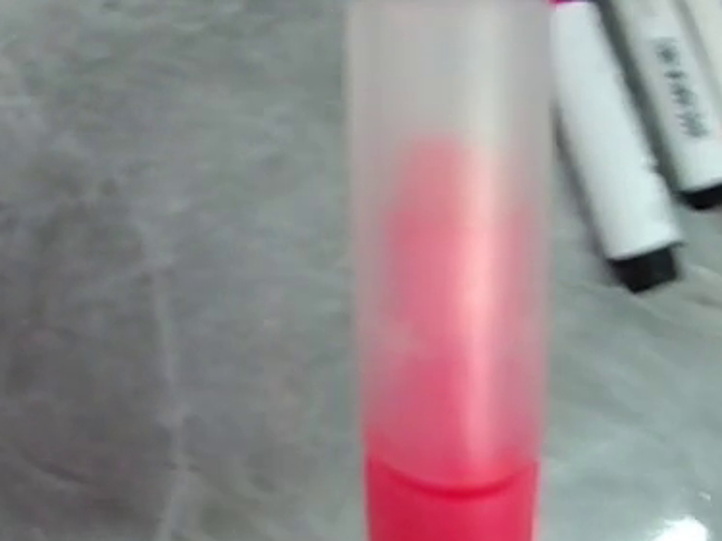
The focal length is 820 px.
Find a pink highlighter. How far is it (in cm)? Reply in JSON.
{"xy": [449, 68], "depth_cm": 5.0}
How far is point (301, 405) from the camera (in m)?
0.160
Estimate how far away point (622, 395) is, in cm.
18.0
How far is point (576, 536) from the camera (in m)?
0.179
